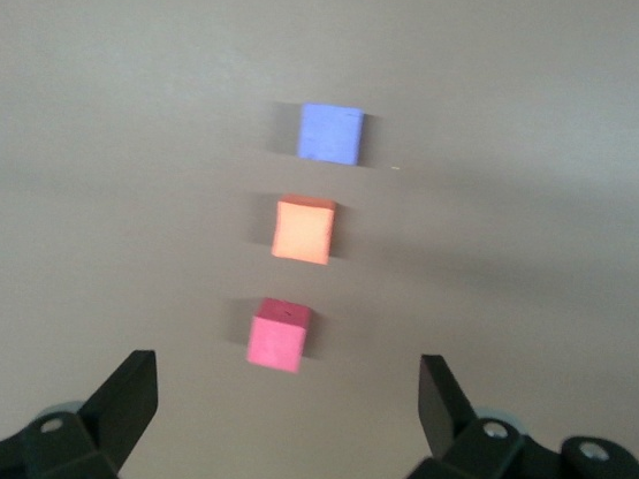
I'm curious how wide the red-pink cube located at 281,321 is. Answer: Probably around 6.3 cm.
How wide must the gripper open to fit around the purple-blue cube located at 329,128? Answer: 6.3 cm wide.
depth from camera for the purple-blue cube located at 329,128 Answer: About 47.1 cm.
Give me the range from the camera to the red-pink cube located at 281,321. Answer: 52.0 cm or so.
